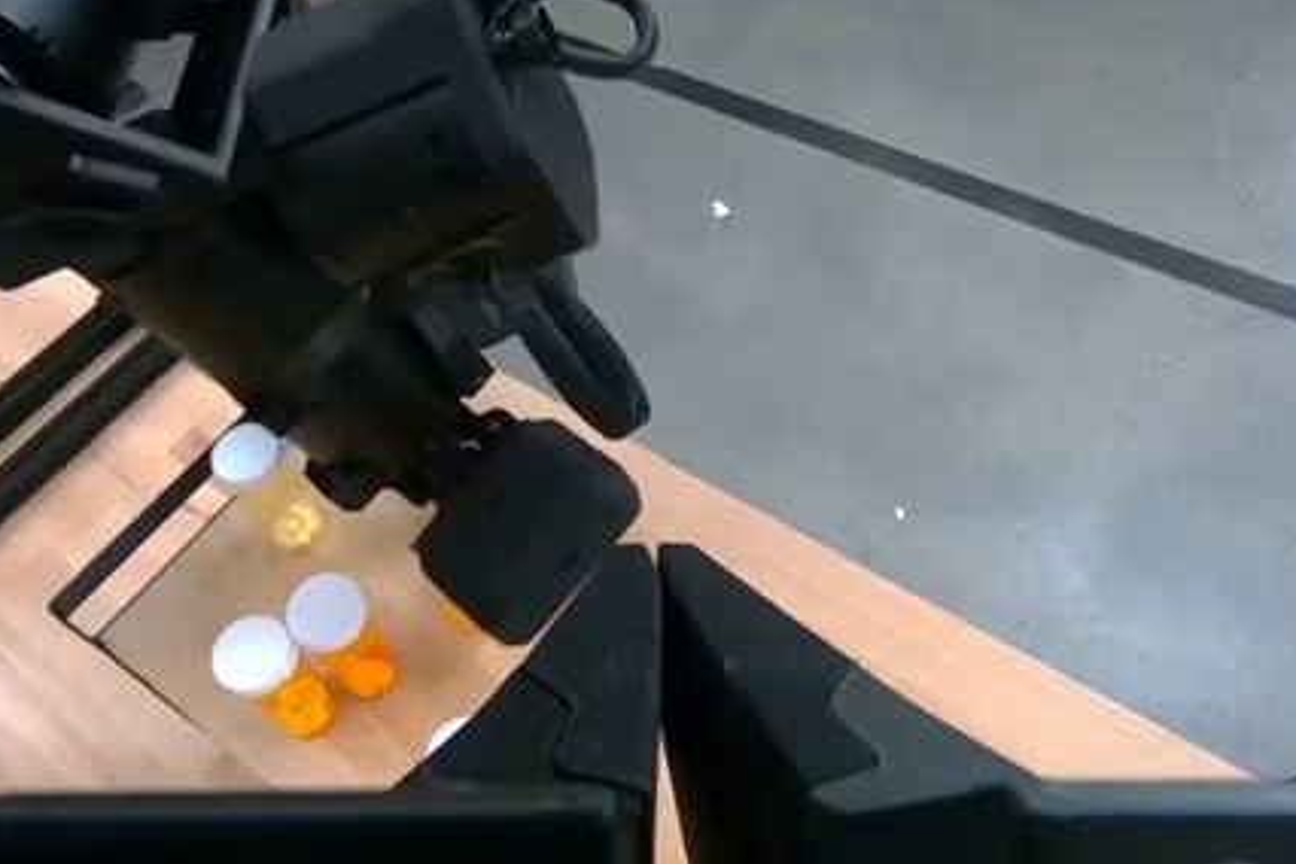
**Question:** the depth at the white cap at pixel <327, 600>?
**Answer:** 33.2 cm

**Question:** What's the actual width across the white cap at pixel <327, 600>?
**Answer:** 2.6 cm

